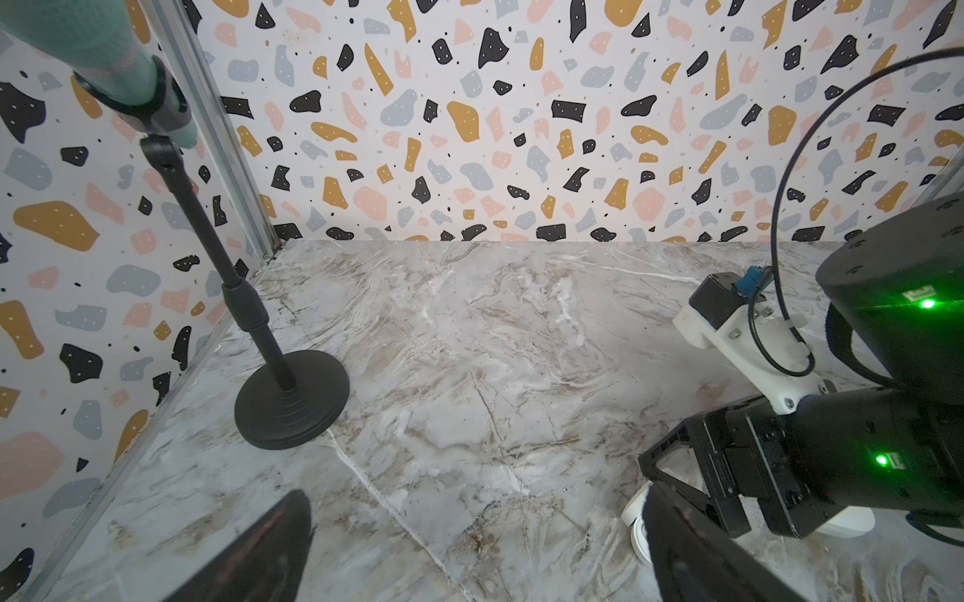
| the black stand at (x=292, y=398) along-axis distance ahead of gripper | 22 cm |
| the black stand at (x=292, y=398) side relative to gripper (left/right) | left |
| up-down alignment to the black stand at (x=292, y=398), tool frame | down 14 cm |
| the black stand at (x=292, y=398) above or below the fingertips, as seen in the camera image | above |
